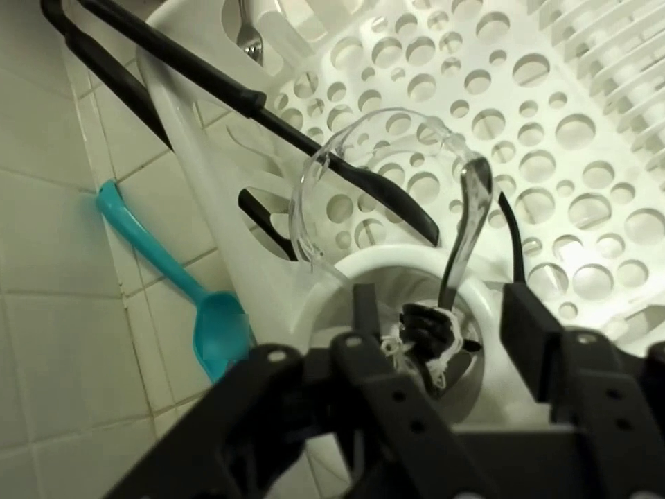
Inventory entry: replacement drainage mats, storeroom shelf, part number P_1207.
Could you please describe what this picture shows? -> The picture shows a dark gripper above a white, perforated dish rack with a utensil cup and several utensils, beside a light tiled surface.
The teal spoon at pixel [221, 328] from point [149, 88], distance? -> roughly 0.193 metres
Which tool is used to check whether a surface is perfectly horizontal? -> A spirit level.
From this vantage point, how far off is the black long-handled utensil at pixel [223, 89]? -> Its depth is about 0.327 metres.
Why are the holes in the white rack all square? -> The holes in the bottom of the white rack are round, not square.
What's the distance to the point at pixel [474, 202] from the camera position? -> Its depth is about 0.186 metres.
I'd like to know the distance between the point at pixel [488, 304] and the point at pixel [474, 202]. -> It comes to 0.083 metres.
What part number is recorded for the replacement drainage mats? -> The recorded part number is P_1207.
